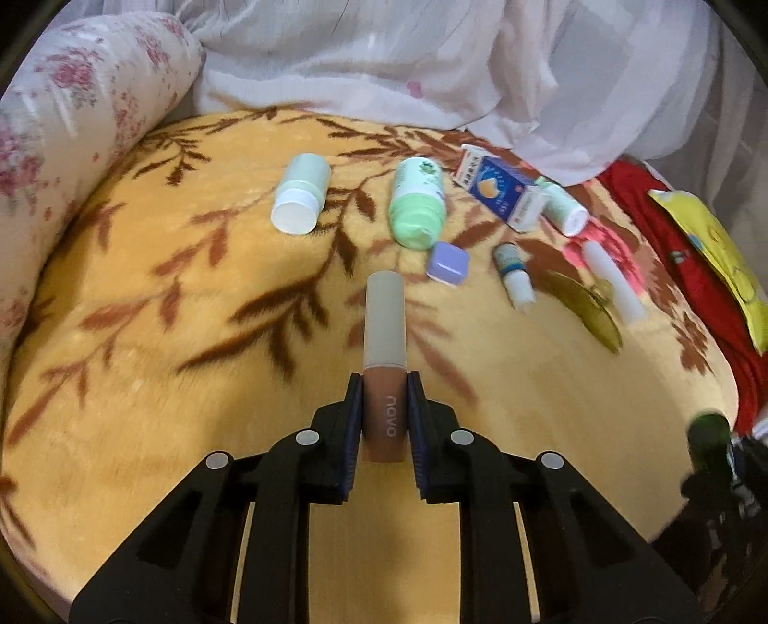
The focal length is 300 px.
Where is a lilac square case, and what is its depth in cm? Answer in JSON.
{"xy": [447, 263], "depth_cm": 22.2}
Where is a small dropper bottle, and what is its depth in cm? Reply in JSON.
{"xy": [515, 278], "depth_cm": 23.2}
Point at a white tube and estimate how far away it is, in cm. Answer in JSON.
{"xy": [614, 281], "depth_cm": 25.4}
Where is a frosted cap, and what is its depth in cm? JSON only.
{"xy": [384, 346], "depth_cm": 11.7}
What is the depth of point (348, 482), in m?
0.07
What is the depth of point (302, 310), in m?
0.18
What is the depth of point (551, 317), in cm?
23.3
